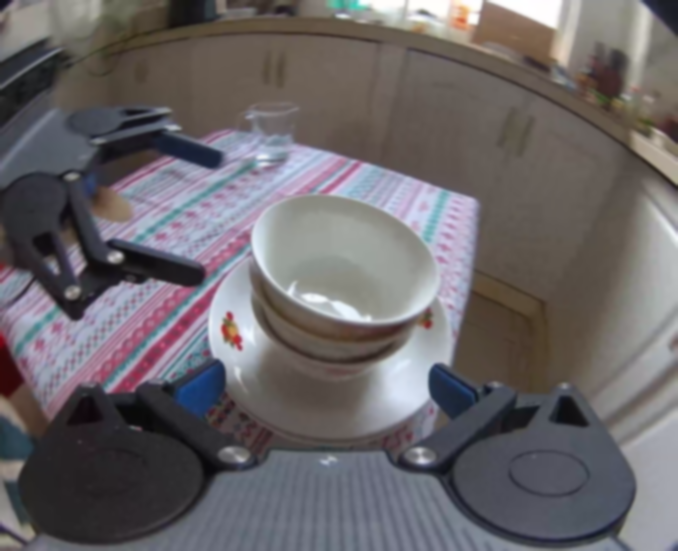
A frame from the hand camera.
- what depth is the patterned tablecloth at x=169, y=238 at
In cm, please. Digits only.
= 34.8
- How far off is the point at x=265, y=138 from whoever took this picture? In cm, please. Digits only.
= 47.6
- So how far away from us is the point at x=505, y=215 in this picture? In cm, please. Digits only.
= 91.6
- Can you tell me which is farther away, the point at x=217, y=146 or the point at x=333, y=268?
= point at x=217, y=146
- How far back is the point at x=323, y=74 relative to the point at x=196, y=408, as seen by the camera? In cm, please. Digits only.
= 76.9
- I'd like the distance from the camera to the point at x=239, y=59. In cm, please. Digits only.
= 92.6
